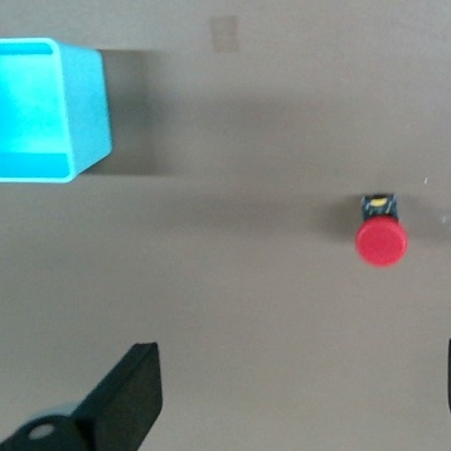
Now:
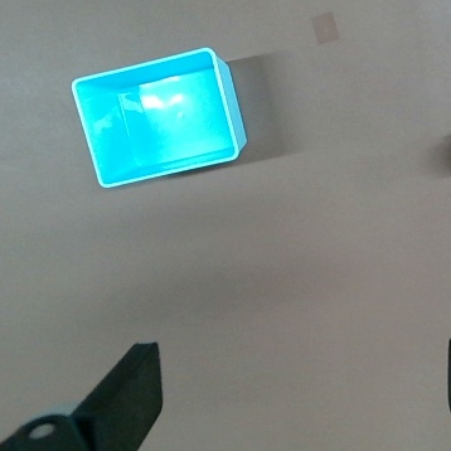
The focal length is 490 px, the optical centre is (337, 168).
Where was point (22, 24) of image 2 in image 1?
out of view
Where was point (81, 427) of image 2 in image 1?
on the gripper
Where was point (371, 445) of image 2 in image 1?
out of view
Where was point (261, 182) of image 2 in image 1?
[121, 200]
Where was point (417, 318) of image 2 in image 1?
[277, 387]
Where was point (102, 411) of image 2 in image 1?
on the gripper
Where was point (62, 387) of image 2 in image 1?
out of view
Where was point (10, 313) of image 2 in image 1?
out of view
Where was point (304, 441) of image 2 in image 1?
out of view
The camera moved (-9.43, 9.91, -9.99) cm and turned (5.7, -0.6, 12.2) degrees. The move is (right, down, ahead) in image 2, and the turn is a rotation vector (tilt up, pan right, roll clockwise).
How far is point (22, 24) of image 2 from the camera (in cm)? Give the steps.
Same point in image 1: out of view, so can't triangulate
Depth ≈ 52.9 cm
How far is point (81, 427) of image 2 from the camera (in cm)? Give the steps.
Same point in image 1: it moves with the camera, so can't triangulate
Depth ≈ 11.0 cm
